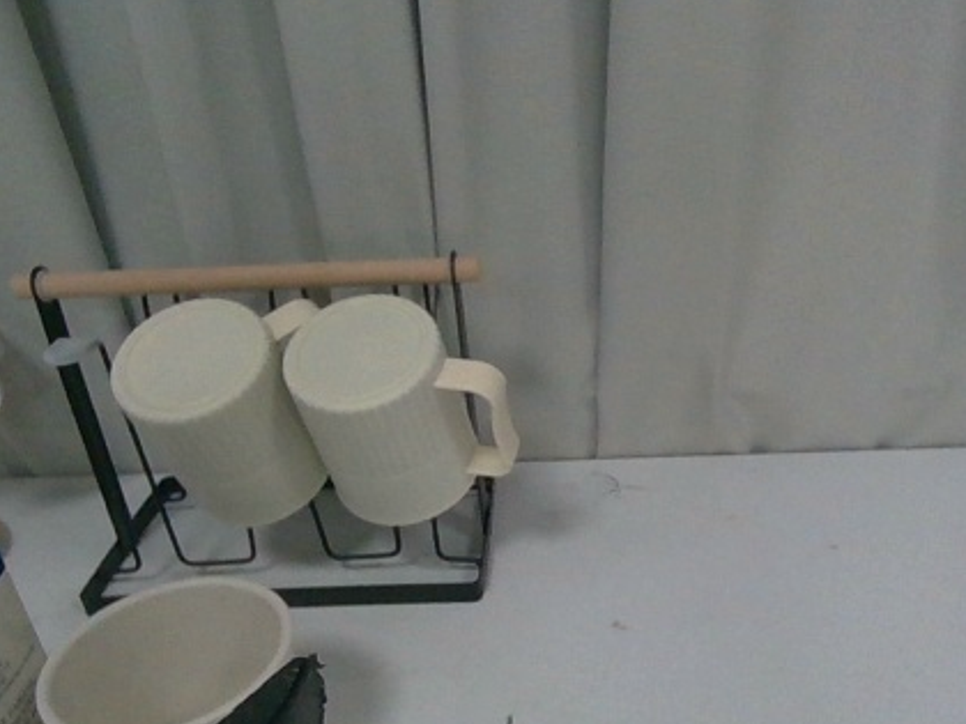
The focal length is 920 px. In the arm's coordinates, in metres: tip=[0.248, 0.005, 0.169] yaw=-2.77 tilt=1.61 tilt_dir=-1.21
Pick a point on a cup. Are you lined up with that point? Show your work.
Cup: at (159, 674)
Spot straight below the gripper: below the picture
Error right in the picture ~ -0.197 m
Error up in the picture ~ 0.226 m
Picture right, in the arm's axes = (cos(yaw), sin(yaw)) = (cos(-2.77), sin(-2.77)) = (-0.932, -0.363)
Picture up, in the arm's axes = (-sin(yaw), cos(yaw)) = (0.363, -0.932)
Move = error right * picture right + error up * picture up = -0.197 * (-0.932, -0.363) + 0.226 * (0.363, -0.932) = (0.266, -0.139) m
Goal = tip + move = (0.248, 0.005) + (0.266, -0.139) = (0.514, -0.134) m
Distance to move = sqrt(0.266**2 + (-0.139)**2) = 0.300 m
Lined up (within 0.02 m)? 0.300 >= 0.02, so no
